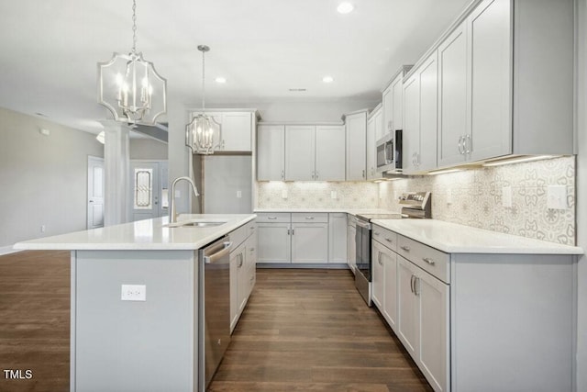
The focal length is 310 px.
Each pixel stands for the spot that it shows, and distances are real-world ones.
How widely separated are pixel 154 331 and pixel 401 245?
167 centimetres

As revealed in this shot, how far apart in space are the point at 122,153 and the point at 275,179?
3259mm

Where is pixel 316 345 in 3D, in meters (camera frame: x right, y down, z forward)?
(0.18, 1.14, 2.36)

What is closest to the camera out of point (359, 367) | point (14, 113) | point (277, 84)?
point (359, 367)

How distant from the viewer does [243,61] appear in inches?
141

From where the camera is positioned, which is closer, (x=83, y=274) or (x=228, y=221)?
(x=83, y=274)

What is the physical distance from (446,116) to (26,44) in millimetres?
4216

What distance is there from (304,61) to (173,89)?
219 cm

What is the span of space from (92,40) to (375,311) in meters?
3.96

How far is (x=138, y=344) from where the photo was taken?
5.27 feet

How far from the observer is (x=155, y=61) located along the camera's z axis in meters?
3.65

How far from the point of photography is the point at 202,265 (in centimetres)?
171

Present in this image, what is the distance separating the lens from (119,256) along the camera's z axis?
160cm

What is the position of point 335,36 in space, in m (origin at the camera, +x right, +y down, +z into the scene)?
(0.41, -1.56, 3.02)

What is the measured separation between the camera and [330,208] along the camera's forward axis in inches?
201

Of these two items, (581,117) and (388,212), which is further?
(388,212)

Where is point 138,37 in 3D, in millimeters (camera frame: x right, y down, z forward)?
(-1532, -1573, 3064)

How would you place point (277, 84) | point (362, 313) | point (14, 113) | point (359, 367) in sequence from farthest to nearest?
1. point (14, 113)
2. point (277, 84)
3. point (362, 313)
4. point (359, 367)

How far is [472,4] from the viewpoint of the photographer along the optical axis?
1843 millimetres

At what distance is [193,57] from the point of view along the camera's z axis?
3518mm

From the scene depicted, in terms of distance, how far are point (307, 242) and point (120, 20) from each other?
3.43m

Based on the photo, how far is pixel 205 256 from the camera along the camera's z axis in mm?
1726

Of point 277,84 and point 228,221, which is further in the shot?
point 277,84
